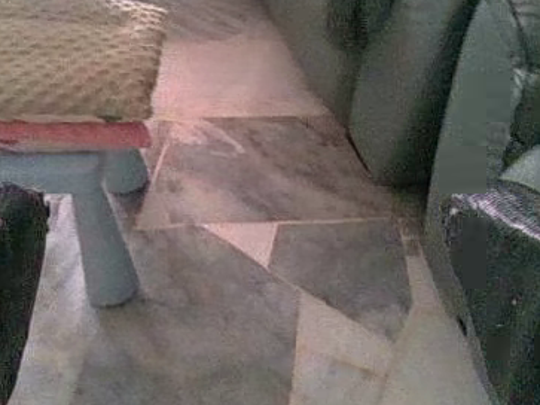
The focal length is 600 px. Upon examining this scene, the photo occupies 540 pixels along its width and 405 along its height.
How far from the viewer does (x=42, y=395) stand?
2.919 ft

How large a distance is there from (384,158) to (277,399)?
18.14 inches

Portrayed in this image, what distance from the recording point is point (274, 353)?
3.178ft

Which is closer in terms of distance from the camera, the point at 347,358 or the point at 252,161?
the point at 347,358

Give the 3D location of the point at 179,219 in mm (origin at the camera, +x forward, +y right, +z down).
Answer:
(1145, -170, 29)

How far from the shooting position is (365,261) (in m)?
1.11

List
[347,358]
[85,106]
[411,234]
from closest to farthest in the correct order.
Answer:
1. [85,106]
2. [347,358]
3. [411,234]

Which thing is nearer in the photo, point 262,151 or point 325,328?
point 325,328

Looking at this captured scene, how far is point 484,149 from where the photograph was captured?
80.8 cm

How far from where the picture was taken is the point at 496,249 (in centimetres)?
9.1

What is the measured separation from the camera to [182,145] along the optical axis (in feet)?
4.23

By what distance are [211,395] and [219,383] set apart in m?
0.02

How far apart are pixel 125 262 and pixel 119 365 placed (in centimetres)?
15.6

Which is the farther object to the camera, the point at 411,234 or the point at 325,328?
the point at 411,234

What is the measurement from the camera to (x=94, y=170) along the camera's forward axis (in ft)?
2.66

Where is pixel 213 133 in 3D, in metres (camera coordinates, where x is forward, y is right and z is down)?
(1.321, -0.122, -0.154)

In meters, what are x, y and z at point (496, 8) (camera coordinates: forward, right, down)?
(0.710, 0.256, -0.222)

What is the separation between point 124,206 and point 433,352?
600mm

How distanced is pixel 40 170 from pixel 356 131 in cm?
63.2

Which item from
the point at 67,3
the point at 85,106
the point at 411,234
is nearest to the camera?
the point at 85,106

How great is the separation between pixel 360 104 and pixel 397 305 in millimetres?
371

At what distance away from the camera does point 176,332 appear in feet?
3.21

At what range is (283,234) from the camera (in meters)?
1.14
